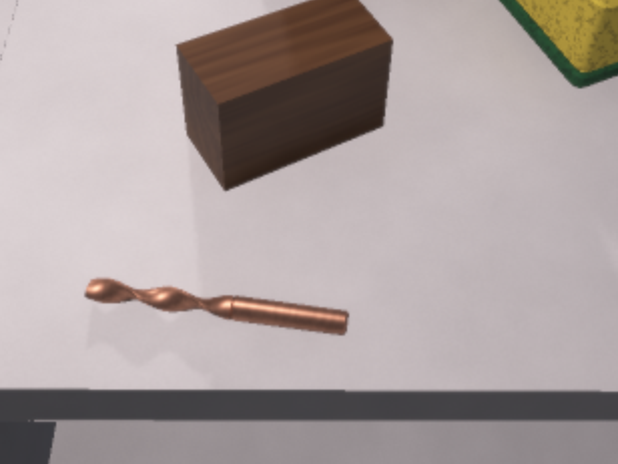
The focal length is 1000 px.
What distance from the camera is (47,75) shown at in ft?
0.983

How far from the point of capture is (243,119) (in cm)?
25.7

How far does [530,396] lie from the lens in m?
0.243

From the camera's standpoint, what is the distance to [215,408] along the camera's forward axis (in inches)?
9.77

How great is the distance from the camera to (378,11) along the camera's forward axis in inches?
12.62

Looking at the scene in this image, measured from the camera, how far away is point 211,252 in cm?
26.4

